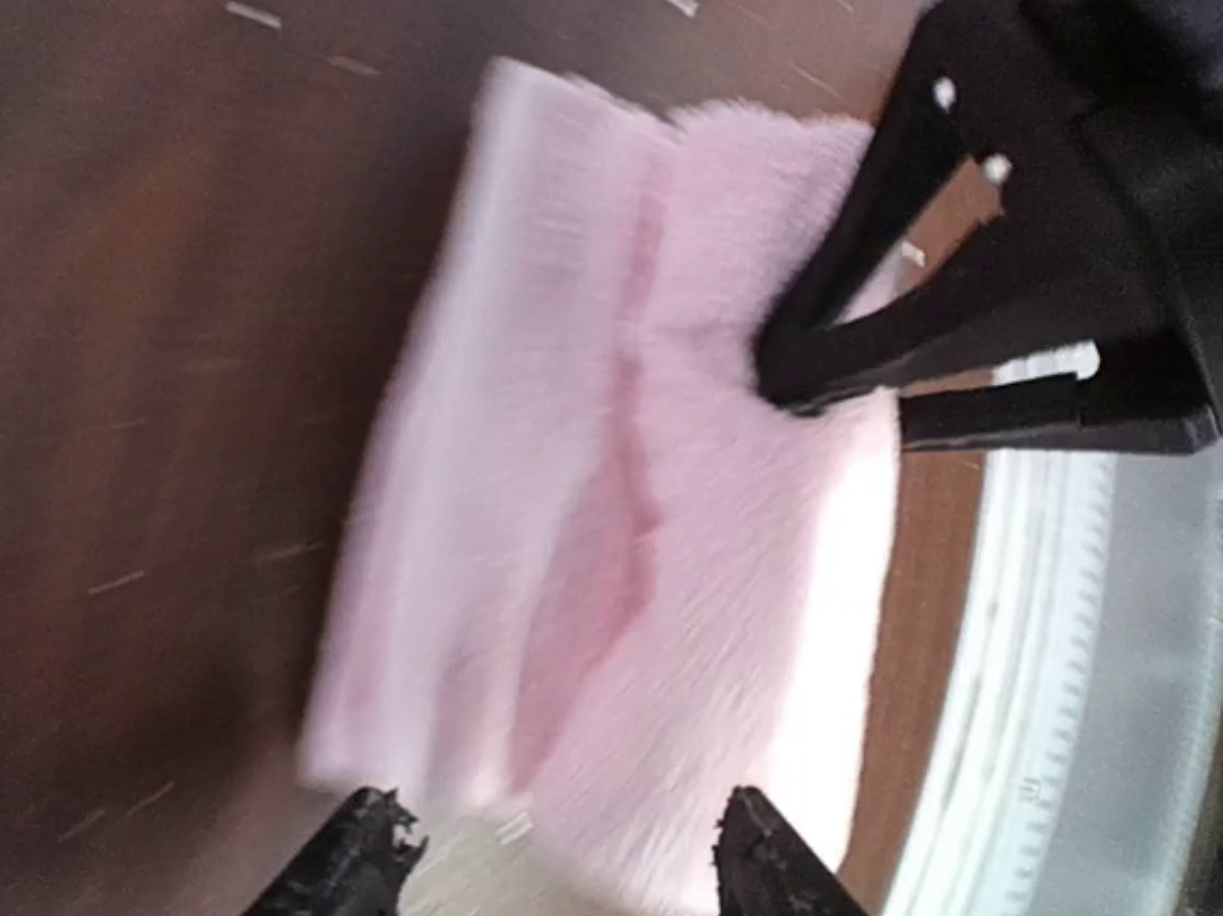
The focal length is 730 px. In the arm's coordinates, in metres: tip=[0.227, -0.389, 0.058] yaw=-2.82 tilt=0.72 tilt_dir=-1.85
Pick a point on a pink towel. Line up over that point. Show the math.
Pink towel: pixel (566, 559)
Spot straight below the gripper: (458, 756)
Offset right in the image ≈ 0.019 m
Offset up in the image ≈ 0.039 m
Image right, in the arm's axes = (cos(yaw), sin(yaw)) = (cos(-2.82), sin(-2.82)) = (-0.949, -0.316)
Image up, in the arm's axes = (-sin(yaw), cos(yaw)) = (0.316, -0.949)
Move = offset right × image right + offset up × image up = 0.019 × (-0.949, -0.316) + 0.039 × (0.316, -0.949) = (-0.006, -0.043) m
Target = tip + move = (0.227, -0.389) + (-0.006, -0.043) = (0.221, -0.432) m
Distance to move = √((-0.006)² + (-0.043)²) = 0.043 m
Lined up before the move (within 0.02 m)? 0.043 ≥ 0.02, so no
